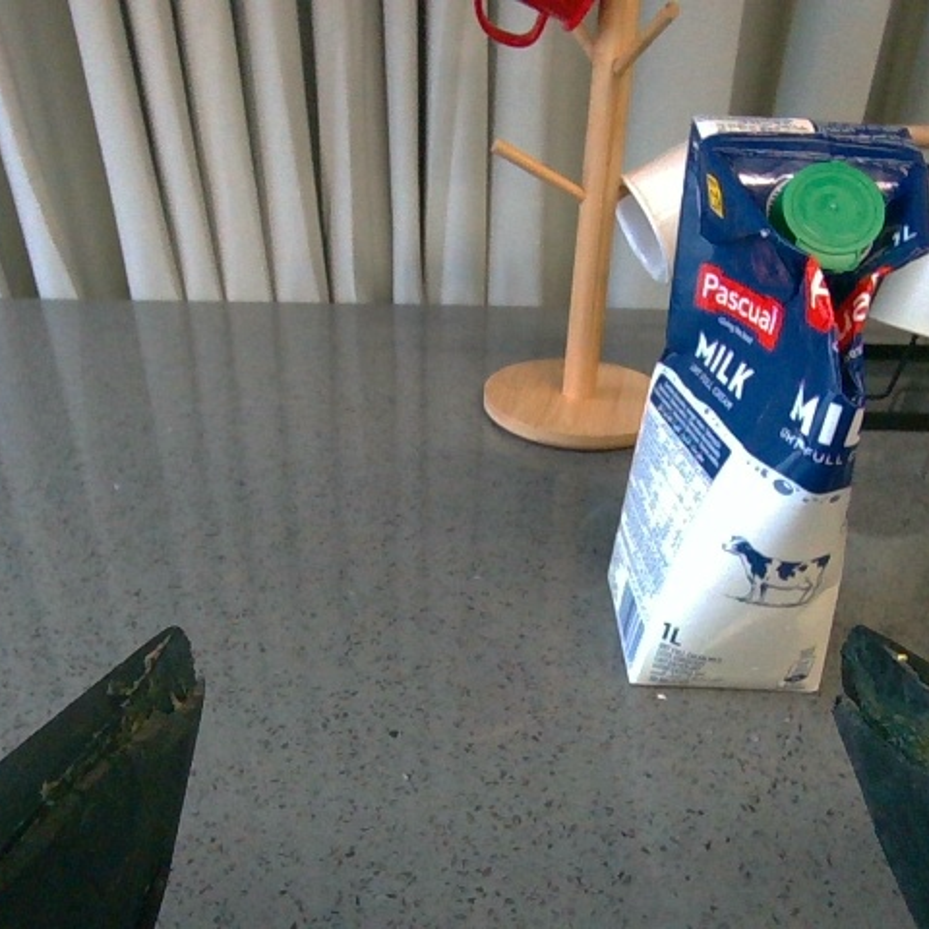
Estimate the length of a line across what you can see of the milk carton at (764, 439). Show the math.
True size ≈ 19.9 cm
Endpoints: (719, 686), (822, 125)
Size in pixels = √((822 - 719)² + (686 - 125)²) = 570 px
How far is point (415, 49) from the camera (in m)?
0.613
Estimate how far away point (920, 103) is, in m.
0.629
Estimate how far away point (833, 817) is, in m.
0.255
